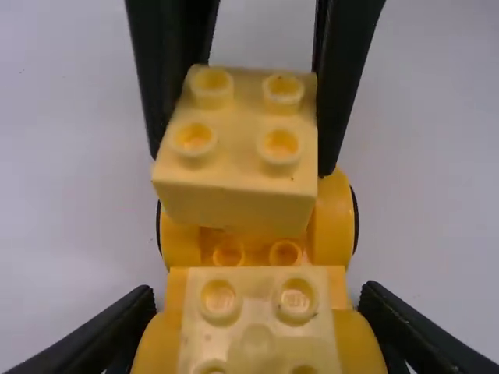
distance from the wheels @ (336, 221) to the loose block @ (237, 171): 3.3 cm
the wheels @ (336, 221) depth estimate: 7.9 cm
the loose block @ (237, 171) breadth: 3.2 cm
